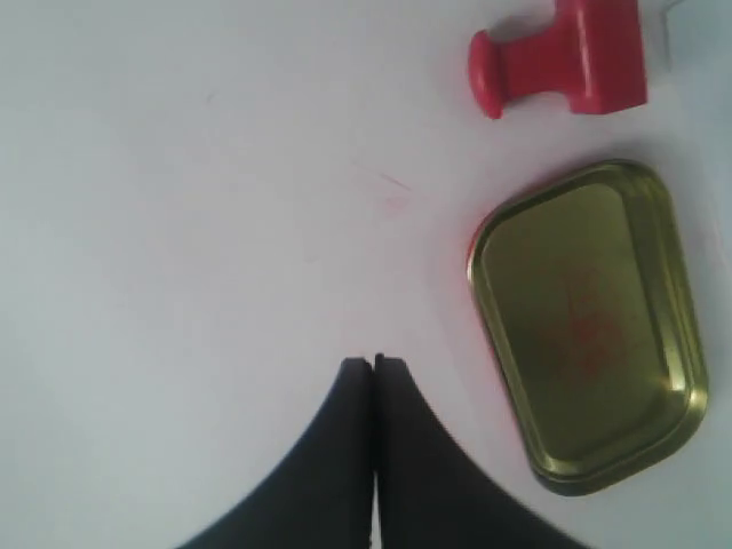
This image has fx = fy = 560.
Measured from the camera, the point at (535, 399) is 23.0 centimeters away.
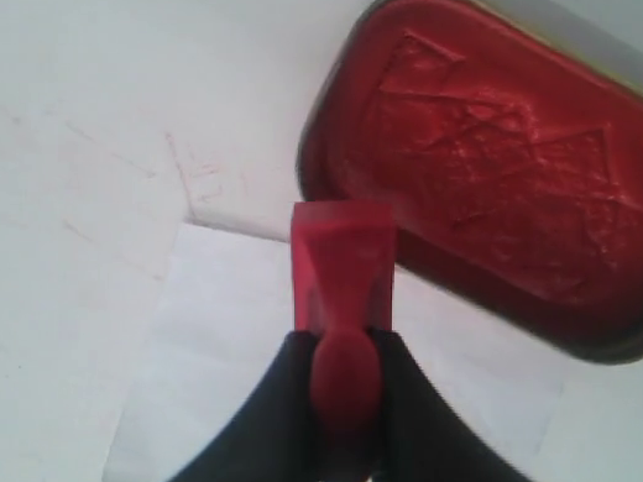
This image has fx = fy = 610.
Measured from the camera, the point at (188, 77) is 20.1 centimeters away.
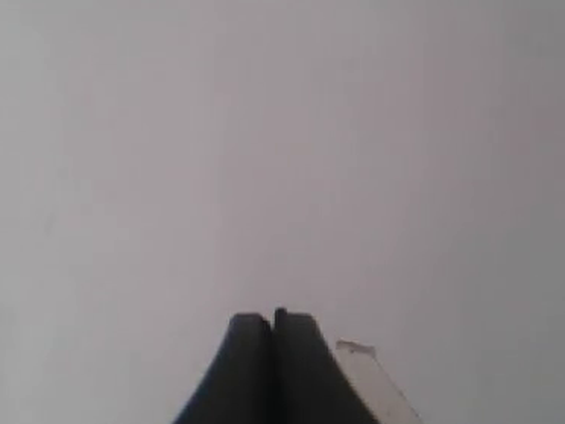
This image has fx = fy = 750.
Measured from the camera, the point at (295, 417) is 8.7 centimeters away.
